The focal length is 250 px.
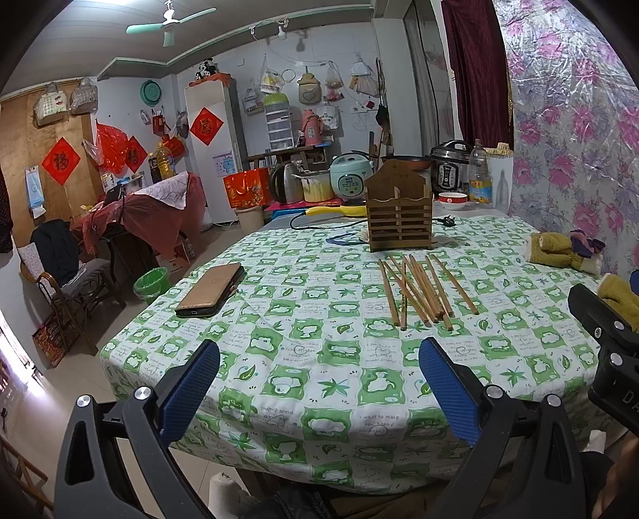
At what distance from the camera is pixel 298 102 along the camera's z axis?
2145 mm

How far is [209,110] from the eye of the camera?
1.987 meters

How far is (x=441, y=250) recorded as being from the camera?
19.10 inches

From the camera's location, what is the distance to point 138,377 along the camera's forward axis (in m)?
0.240

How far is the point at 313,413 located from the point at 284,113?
2.428 metres

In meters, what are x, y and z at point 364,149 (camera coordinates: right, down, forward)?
(0.469, -1.307, 2.383)

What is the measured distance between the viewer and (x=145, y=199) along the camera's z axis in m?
1.264

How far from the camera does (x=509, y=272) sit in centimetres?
35.5

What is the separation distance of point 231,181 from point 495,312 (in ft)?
7.443

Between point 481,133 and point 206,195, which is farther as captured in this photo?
point 206,195

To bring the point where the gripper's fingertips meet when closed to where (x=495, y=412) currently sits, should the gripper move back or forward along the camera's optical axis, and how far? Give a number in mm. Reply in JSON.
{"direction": "back", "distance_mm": 79}

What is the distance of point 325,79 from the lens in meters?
1.988

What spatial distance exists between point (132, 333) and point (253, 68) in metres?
2.925

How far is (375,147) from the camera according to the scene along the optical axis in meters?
2.302

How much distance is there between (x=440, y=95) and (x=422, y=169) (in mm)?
1707

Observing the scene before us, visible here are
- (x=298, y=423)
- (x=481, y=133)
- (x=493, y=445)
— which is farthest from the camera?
(x=481, y=133)

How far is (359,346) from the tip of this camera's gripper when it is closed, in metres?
0.152

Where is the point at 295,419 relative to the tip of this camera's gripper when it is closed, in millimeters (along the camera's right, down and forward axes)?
(-22, 99, 63)

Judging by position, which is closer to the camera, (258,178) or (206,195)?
(258,178)

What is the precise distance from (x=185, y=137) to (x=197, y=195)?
4.120 ft

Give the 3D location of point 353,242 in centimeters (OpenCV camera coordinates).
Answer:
(8.0, -7.0, 58.8)

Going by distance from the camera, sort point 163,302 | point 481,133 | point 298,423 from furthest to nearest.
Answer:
point 481,133, point 163,302, point 298,423

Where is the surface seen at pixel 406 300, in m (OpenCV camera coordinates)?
(0.125, 0.042, 0.342)

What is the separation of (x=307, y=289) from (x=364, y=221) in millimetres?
433

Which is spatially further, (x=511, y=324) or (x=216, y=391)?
(x=511, y=324)

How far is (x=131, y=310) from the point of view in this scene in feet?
4.668

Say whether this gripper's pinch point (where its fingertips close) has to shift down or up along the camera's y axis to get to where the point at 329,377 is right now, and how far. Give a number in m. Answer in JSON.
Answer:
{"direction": "down", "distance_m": 0.070}
